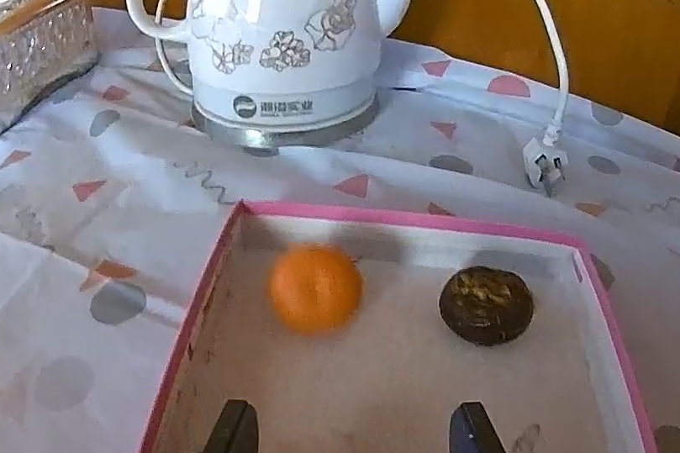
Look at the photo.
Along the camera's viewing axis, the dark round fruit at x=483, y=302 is 0.229 meters out.
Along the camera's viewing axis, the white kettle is 0.299 meters out.
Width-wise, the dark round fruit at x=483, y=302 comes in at 0.045 meters.
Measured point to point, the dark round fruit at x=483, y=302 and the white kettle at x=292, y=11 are 0.218 meters apart.
